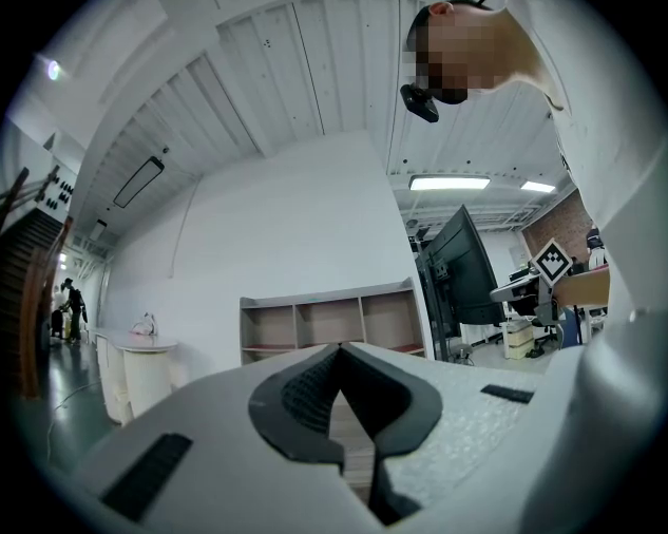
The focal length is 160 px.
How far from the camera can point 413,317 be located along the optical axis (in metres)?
0.712

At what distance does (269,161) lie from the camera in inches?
51.92

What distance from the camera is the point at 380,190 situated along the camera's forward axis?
1032 mm

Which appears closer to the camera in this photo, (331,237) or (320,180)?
(331,237)

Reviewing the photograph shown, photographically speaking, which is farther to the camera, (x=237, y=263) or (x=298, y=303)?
(x=237, y=263)

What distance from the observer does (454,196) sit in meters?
2.371

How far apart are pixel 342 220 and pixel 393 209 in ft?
1.124

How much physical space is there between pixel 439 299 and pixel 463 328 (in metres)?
2.858

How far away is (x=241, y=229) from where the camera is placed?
1097 mm

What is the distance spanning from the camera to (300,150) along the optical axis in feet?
4.287

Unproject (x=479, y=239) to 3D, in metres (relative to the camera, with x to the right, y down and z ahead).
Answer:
(0.822, -0.157, 0.703)

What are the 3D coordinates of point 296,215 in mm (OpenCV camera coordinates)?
(-262, -353, 1053)

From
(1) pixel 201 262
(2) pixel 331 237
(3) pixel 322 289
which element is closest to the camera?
(3) pixel 322 289

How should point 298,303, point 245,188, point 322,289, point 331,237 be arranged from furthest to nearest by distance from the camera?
point 245,188 → point 331,237 → point 322,289 → point 298,303

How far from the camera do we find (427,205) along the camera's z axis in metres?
2.559

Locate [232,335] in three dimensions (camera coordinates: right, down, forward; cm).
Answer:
(-63.6, 42.8, 86.2)

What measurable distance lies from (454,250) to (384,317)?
2.262ft

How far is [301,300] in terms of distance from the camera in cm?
82.5

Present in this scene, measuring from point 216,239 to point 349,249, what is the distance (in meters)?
1.060

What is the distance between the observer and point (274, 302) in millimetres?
873

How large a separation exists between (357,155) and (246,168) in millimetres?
1106

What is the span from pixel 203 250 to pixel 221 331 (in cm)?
69.2
